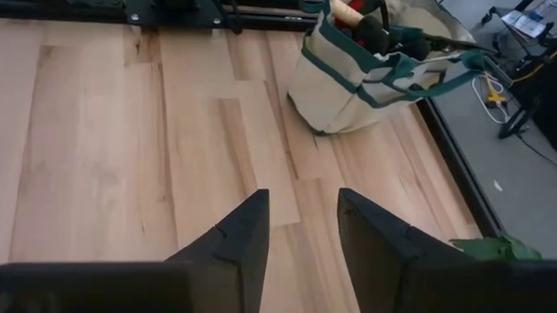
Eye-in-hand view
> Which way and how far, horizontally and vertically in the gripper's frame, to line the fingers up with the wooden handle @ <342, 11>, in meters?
right by 0.05 m, up by 0.08 m
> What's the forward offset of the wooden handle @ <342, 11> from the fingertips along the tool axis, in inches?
9 in
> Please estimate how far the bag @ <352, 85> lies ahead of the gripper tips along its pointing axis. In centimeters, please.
21 cm
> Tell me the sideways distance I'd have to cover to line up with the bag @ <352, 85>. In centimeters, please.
right by 6 cm
